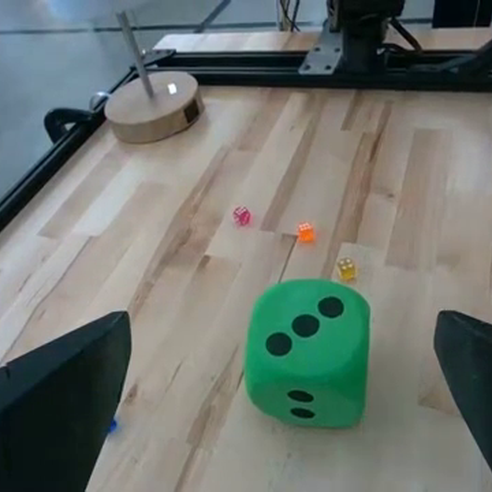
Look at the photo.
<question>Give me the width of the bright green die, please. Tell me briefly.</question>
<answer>The bright green die is approximately 0.074 m in width.</answer>
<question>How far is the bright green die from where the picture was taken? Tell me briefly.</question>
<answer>In camera coordinates, the bright green die has a depth of 0.273 m.</answer>
